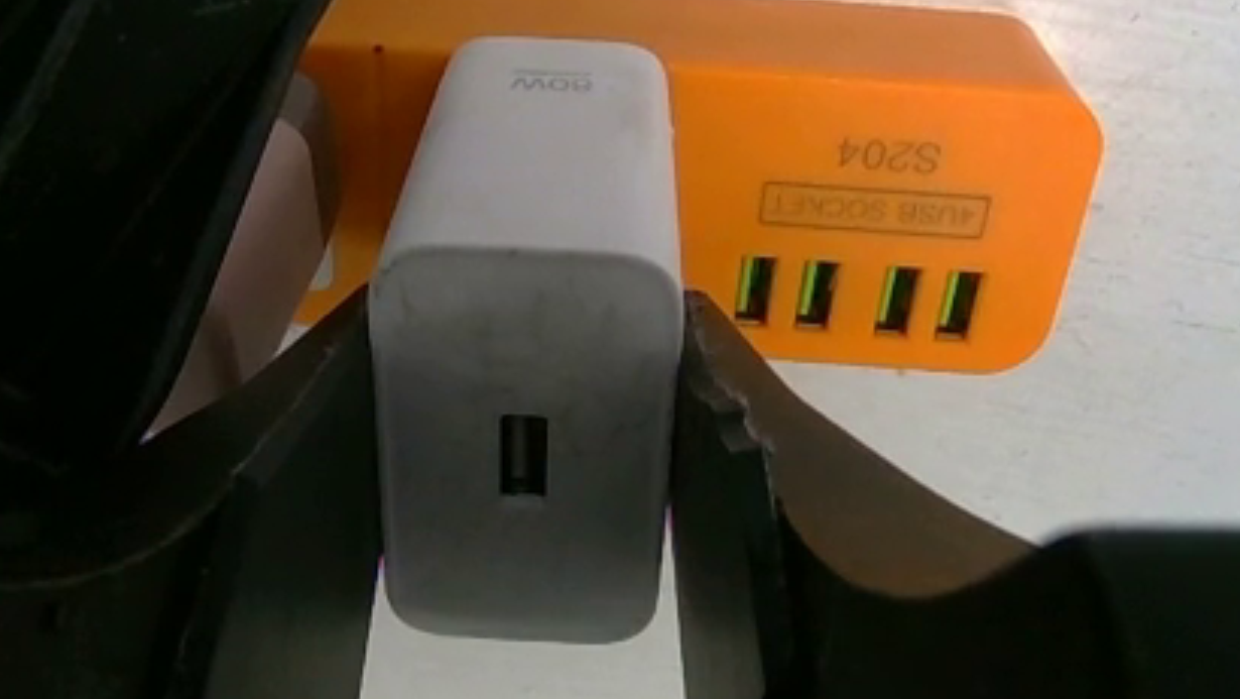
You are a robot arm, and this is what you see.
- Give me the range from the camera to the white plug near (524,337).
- 12.2 centimetres
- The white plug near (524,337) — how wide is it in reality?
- 3.2 centimetres
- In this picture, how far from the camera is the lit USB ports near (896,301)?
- 18.1 centimetres
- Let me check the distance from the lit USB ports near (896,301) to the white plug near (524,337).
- 8.1 centimetres
